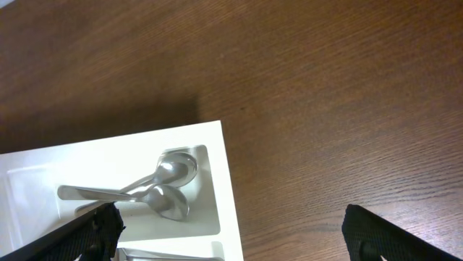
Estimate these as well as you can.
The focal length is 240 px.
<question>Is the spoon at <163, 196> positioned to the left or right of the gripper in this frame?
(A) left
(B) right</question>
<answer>(A)</answer>
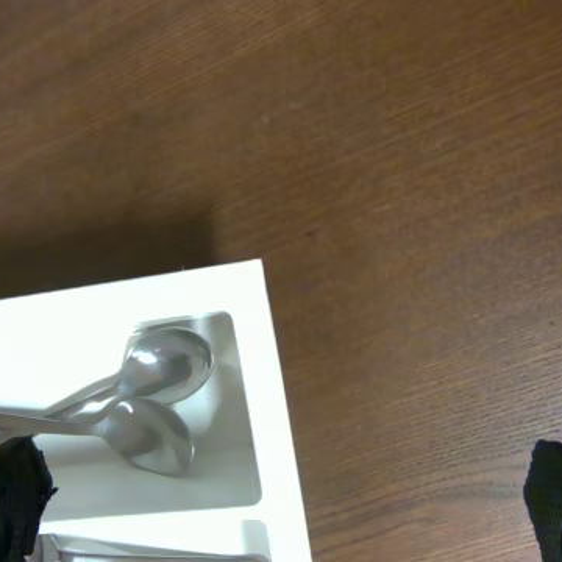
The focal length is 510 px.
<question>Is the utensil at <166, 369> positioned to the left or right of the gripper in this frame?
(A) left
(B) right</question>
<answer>(A)</answer>
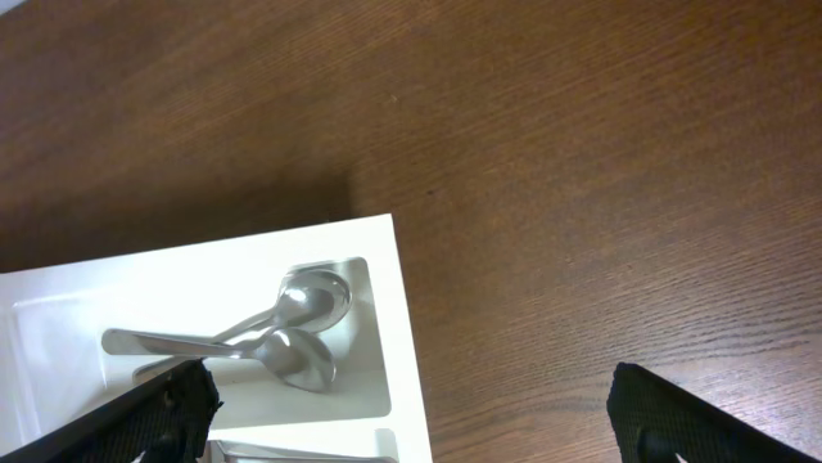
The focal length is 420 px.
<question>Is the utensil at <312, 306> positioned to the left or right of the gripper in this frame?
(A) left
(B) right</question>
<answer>(A)</answer>
